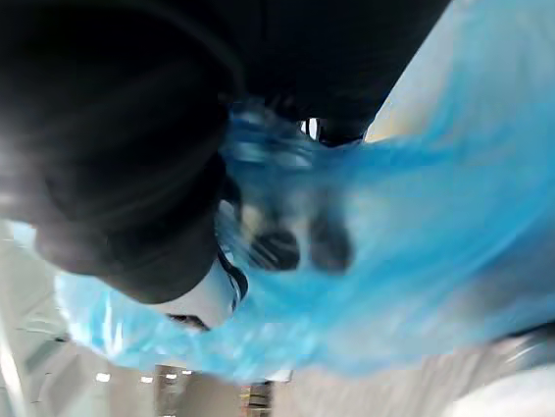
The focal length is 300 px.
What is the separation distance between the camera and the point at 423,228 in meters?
0.08

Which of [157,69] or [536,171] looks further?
[536,171]

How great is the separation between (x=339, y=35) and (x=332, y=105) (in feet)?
0.07

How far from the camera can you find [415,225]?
8.2cm

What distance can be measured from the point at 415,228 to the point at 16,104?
0.09 meters

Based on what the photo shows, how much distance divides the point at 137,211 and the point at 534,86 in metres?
0.12

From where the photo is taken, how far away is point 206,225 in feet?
0.22

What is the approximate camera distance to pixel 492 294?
92mm

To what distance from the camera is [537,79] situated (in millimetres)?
98

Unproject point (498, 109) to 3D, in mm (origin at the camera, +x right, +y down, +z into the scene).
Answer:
(69, -31, 100)

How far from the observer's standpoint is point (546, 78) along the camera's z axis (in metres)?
0.10

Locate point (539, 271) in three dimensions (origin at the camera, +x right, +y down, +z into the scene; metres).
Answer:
(0.075, 0.018, 0.089)

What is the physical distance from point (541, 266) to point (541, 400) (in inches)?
3.99

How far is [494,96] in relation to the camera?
0.336 ft

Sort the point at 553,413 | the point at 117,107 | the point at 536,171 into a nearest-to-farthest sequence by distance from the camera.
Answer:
the point at 117,107
the point at 536,171
the point at 553,413

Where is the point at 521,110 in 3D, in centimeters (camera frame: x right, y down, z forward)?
(7.4, -3.0, 9.7)

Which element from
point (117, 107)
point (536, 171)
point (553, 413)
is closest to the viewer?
point (117, 107)

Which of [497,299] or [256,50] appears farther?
[497,299]

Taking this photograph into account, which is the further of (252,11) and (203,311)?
(203,311)

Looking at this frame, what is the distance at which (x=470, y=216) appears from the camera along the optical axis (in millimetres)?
85

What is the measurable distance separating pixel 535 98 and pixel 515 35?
0.03 meters

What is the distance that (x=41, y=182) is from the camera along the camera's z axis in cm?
4.5

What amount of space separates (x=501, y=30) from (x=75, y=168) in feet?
0.45
